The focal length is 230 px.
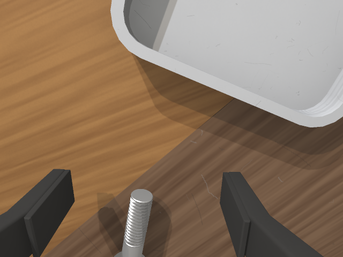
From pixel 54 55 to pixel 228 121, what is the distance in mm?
92

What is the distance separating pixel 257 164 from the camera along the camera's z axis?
0.417 feet

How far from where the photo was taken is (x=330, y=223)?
0.140 m

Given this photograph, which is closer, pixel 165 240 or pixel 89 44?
pixel 89 44

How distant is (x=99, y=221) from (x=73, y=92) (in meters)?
0.078

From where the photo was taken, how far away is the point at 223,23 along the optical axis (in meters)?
0.101

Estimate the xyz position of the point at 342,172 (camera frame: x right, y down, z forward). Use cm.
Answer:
(9.7, 2.5, 12.9)

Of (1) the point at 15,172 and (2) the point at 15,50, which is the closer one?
(2) the point at 15,50

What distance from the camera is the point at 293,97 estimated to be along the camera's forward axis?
11.2 cm

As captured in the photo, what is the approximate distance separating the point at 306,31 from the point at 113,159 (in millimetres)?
113

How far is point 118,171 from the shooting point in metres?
0.129

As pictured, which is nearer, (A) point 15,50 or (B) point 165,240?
(A) point 15,50

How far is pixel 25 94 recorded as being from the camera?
114mm

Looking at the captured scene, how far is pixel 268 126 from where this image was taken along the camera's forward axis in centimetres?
12.0

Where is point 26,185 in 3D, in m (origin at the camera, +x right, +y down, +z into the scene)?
(-0.083, 0.033, 0.131)

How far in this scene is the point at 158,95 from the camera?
115mm

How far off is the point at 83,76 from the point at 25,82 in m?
0.029
